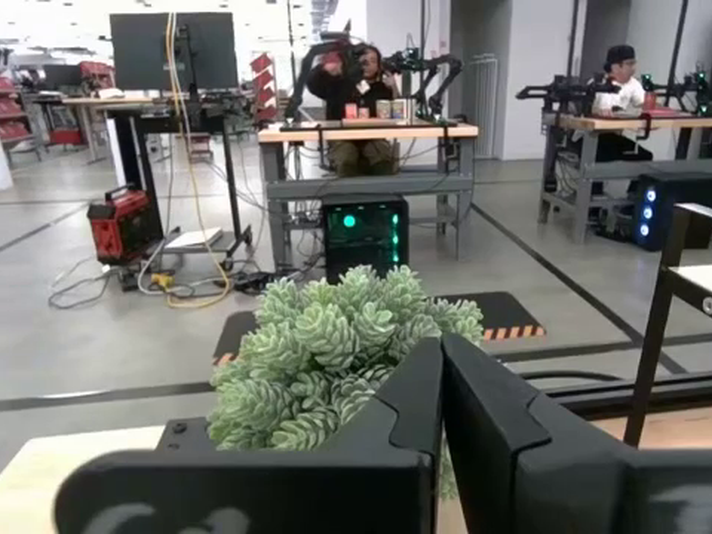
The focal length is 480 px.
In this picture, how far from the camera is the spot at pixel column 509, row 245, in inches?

124.6 inches

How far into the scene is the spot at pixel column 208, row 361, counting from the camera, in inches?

79.4 inches

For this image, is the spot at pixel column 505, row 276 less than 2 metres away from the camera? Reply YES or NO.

NO

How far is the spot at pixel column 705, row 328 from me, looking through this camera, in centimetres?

206.0 centimetres

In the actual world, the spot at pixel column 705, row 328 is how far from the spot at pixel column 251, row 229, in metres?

2.689 metres

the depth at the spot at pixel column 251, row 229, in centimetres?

334.1 centimetres

